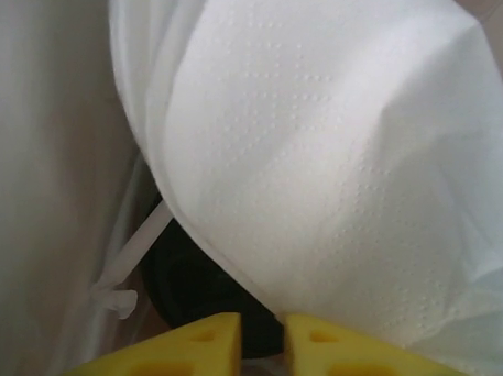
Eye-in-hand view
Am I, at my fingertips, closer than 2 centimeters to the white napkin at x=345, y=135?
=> nope
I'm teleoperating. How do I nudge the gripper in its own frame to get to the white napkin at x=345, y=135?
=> 1.6 centimeters right; 4.2 centimeters up; 1.1 centimeters forward
